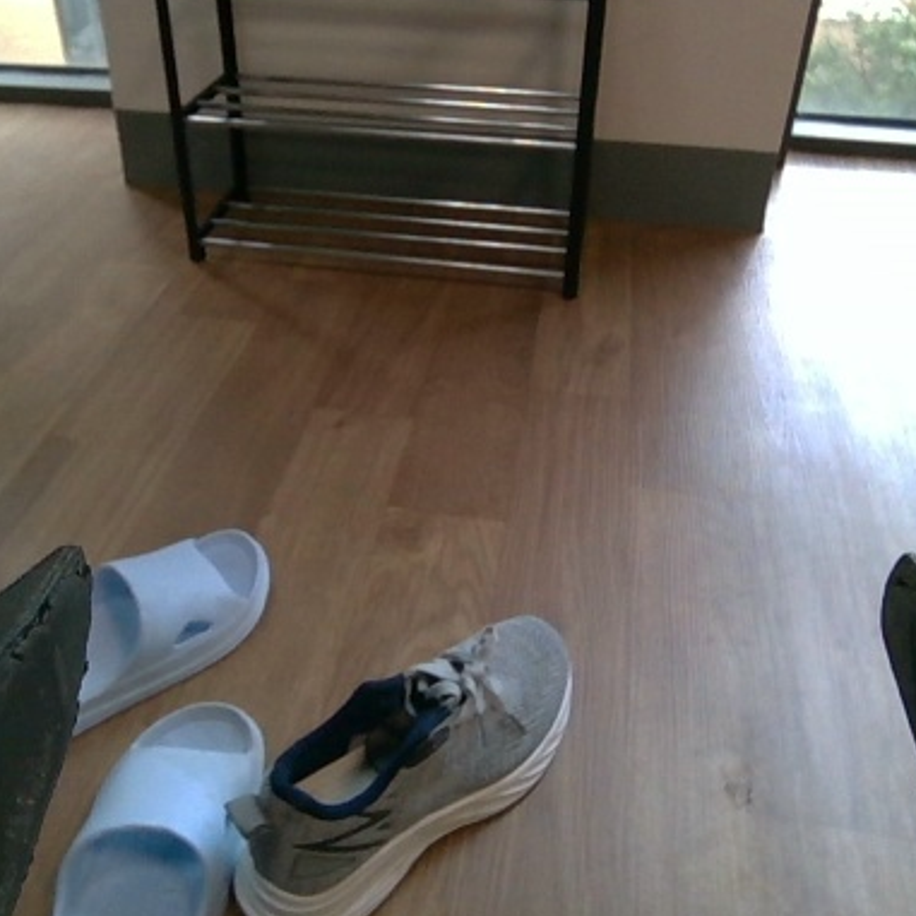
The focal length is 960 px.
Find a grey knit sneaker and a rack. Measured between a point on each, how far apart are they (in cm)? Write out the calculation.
Grey knit sneaker: at (433, 748), depth: about 58.2 cm
Rack: at (522, 244), depth: about 130.5 cm
Offset across the image: about 42.2 cm
Depth offset = 130.5 - 58.2 = 72.3 cm
Total distance = sqrt(offset across the image^2 + depth offset^2) = sqrt(42.2^2 + 72.3^2) = 83.7 cm
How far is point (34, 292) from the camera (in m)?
1.167
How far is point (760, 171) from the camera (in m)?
1.307
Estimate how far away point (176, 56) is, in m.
1.350
